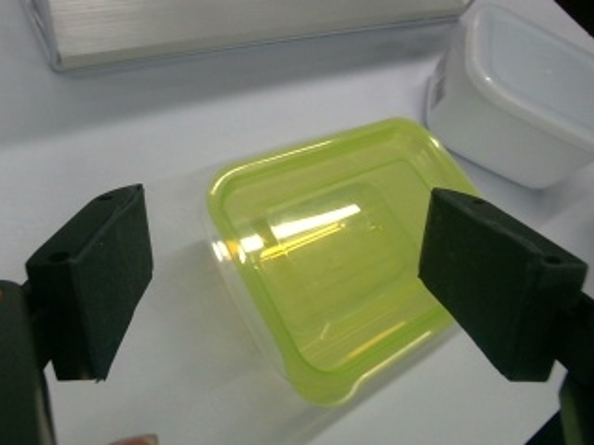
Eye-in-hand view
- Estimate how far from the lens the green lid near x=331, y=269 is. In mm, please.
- 191 millimetres.
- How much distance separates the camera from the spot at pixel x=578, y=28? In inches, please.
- 20.9 inches.
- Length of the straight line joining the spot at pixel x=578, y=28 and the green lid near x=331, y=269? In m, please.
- 0.541 metres.
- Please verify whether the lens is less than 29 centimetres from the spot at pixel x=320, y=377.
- Yes.
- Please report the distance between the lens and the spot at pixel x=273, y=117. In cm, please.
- 28.2 centimetres.
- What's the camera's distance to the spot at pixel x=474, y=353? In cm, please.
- 25.1 centimetres.
